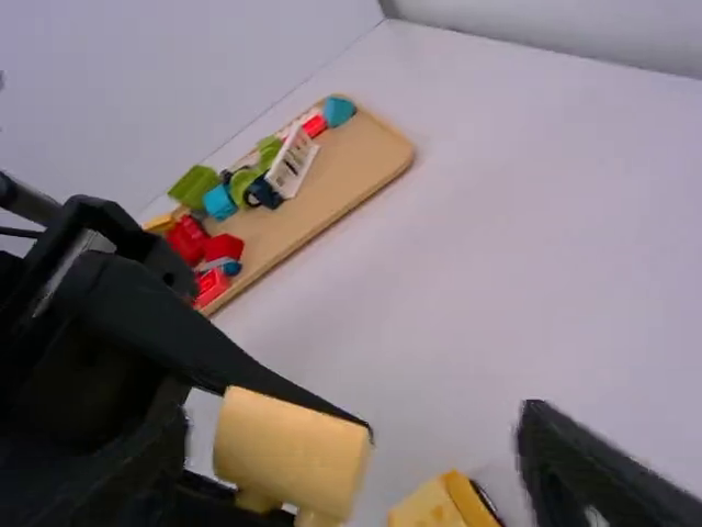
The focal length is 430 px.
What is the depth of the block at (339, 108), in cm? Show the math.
Real size ≈ 4.4 cm
Edges: (323, 116), (353, 102)
Size in the image = sqrt((353 - 323)^2 + (116 - 102)^2) = 33 px
Depth = focal length * real size / size in the image = 430 * 4.4 / 33 = 57.3 cm
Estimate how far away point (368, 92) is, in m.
0.612
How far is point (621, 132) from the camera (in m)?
0.351
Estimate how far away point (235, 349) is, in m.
0.109
